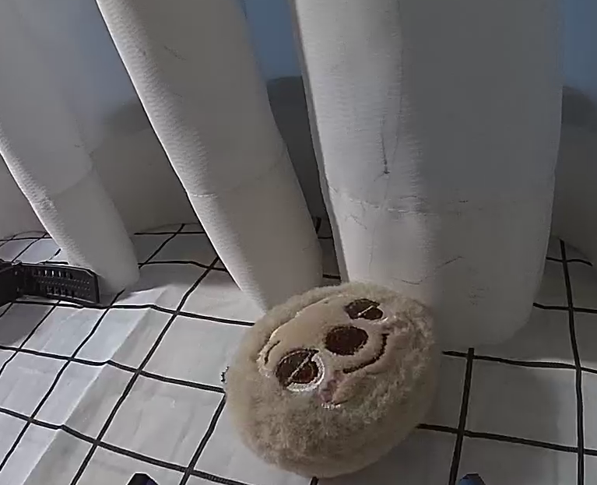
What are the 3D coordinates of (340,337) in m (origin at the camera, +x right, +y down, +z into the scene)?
(0.013, 0.030, 0.150)

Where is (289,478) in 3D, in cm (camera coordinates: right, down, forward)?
(-0.3, 8.2, 15.3)

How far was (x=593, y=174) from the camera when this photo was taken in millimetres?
206

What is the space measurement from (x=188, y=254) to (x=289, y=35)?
0.140 metres

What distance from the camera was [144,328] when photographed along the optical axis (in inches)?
9.07

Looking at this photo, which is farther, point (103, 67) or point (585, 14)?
point (103, 67)

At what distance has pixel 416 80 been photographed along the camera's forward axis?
132mm

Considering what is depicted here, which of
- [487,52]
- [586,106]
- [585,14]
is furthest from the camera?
[586,106]

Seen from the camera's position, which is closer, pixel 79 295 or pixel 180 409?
pixel 180 409

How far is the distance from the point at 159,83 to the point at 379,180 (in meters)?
0.088

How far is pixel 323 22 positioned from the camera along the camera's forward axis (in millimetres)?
134

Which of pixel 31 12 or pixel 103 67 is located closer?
pixel 31 12

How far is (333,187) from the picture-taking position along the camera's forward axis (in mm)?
177

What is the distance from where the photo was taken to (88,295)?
0.258 meters

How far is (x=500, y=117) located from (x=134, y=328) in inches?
7.51

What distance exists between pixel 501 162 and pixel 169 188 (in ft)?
0.727

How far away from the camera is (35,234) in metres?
0.374

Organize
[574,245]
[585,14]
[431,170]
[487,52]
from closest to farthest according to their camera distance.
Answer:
[487,52]
[431,170]
[585,14]
[574,245]

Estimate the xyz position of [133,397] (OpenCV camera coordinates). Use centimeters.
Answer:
(-7.4, 6.6, 19.6)

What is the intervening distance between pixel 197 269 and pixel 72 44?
0.168 m

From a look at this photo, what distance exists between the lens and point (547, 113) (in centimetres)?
14.1

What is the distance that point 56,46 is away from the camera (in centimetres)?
24.0

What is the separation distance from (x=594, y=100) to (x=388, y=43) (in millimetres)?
131
